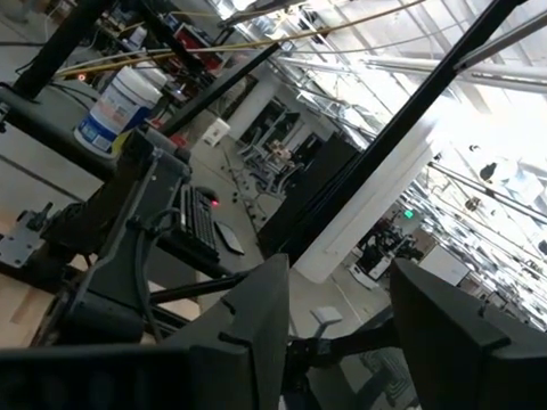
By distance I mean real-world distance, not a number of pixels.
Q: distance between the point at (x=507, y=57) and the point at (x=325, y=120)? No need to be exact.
8 feet

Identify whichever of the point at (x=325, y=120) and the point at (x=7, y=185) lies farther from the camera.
the point at (x=325, y=120)

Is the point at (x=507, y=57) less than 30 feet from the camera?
yes

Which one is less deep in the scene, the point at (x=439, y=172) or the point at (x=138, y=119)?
the point at (x=138, y=119)

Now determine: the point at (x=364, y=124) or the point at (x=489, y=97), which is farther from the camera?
the point at (x=364, y=124)

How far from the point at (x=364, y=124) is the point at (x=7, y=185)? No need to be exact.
14 feet

